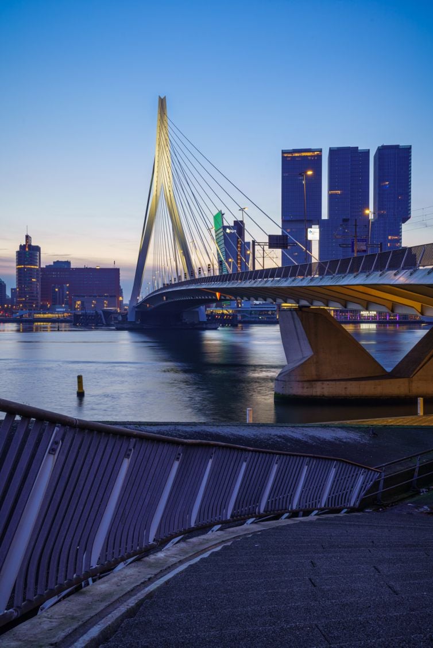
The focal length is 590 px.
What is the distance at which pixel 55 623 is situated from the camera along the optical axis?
8.76 feet

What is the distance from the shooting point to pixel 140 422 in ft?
49.9

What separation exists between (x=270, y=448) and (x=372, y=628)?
1126 cm

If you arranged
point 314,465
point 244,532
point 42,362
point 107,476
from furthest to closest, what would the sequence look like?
point 42,362, point 314,465, point 244,532, point 107,476

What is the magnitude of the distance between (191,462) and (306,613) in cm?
205

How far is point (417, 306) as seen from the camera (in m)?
26.9

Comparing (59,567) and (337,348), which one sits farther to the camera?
(337,348)

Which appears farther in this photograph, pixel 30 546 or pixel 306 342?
pixel 306 342

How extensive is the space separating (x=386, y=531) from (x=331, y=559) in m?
2.13

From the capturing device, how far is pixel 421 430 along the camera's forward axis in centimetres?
1642

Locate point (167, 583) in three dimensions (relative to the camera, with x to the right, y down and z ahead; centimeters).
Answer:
(-29, 151, 341)

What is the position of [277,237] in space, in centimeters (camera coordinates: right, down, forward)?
(576, -822, 5588)

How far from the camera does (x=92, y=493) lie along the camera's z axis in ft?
10.6

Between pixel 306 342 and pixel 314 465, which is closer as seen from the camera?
pixel 314 465

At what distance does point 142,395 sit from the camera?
35.8 metres

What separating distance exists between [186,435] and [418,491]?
19.0 ft

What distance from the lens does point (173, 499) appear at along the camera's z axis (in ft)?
15.1

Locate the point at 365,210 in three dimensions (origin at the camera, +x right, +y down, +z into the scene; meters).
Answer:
(10.27, -7.85, 40.50)

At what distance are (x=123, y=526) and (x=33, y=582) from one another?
3.60 feet

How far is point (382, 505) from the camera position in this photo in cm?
1017

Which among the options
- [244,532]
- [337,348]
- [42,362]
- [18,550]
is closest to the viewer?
[18,550]

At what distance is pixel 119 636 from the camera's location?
2578 millimetres

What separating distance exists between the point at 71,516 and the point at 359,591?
1.69 metres
